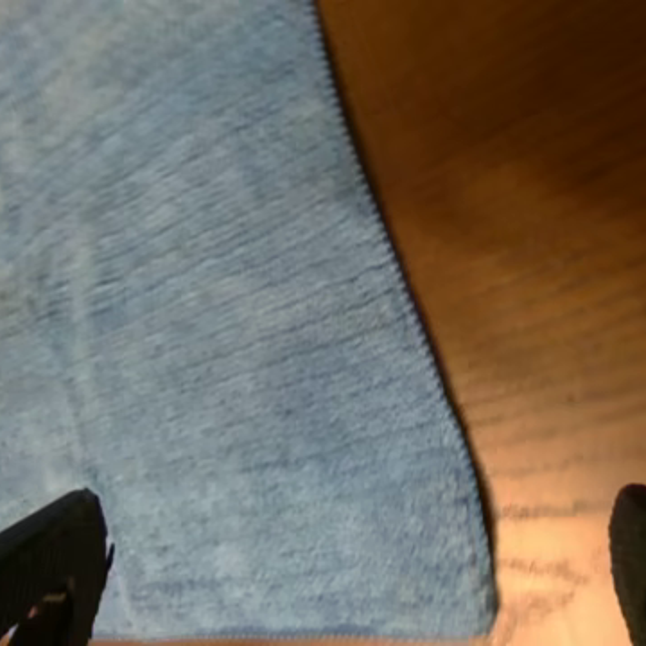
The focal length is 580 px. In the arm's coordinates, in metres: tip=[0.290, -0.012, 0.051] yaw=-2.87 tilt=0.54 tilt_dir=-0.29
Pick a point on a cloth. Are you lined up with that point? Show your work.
Cloth: pixel (124, 304)
Spot straight below the gripper: (458, 425)
Error right in the image ~ -0.118 m
Error up in the image ~ 0.024 m
Image right, in the arm's axes = (cos(yaw), sin(yaw)) = (cos(-2.87), sin(-2.87)) = (-0.963, -0.268)
Image up, in the arm's axes = (-sin(yaw), cos(yaw)) = (0.268, -0.963)
Move = error right * image right + error up * image up = -0.118 * (-0.963, -0.268) + 0.024 * (0.268, -0.963) = (0.120, 0.009) m
Goal = tip + move = (0.290, -0.012) + (0.120, 0.009) = (0.410, -0.003) m
Distance to move = sqrt(0.120**2 + 0.009**2) = 0.120 m
Lined up (within 0.02 m)? 0.120 >= 0.02, so no
